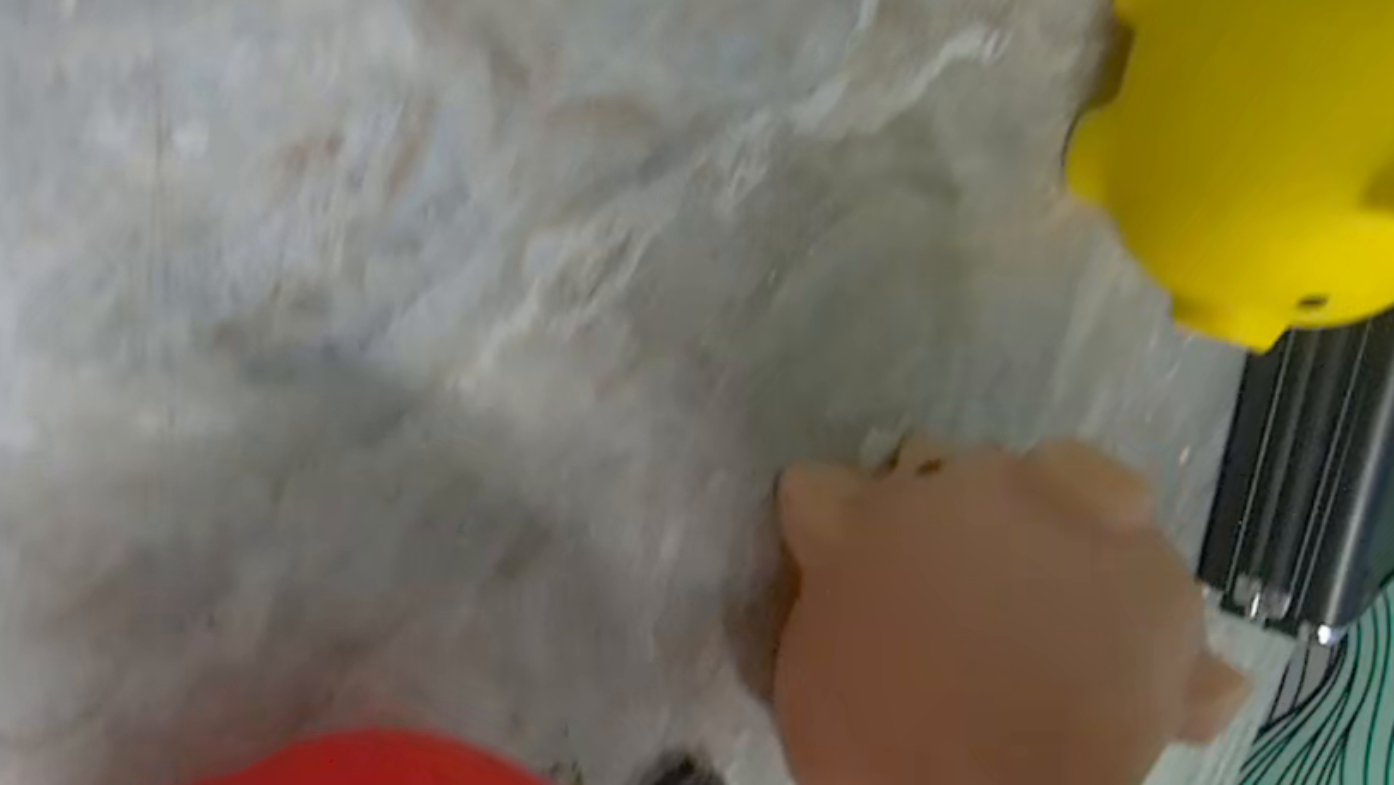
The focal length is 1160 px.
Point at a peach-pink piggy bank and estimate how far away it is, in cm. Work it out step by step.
Pixel: (975, 675)
Endpoints: (788, 771), (1189, 570)
Apparent span = √((1189 − 788)² + (771 − 570)²) = 449 px
Actual span ≈ 11.3 cm
Depth = focal length × actual span / apparent span = 1160 × 11.3 / 449 = 29.2 cm
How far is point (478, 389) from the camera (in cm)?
24.2
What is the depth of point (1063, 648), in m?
0.265
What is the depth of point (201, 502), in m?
0.209
